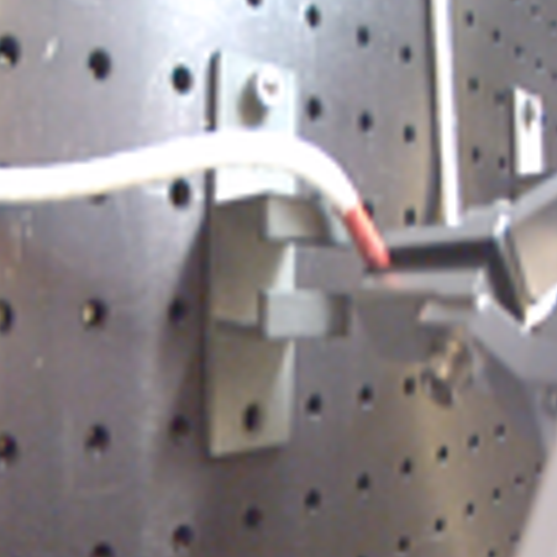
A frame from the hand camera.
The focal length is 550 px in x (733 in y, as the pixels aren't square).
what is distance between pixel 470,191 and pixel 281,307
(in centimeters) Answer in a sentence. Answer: As the crow flies, pixel 470,191 to pixel 281,307 is 13.6 centimeters.
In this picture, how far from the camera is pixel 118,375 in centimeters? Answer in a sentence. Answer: Seen from the camera, pixel 118,375 lies at a depth of 13.7 centimeters.
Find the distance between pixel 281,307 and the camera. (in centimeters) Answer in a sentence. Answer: Pixel 281,307 lies at roughly 13.3 centimeters from the camera.
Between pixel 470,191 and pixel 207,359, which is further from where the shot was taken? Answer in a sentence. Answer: Seen from the camera, of pixel 207,359 and pixel 470,191 the further one is pixel 470,191.
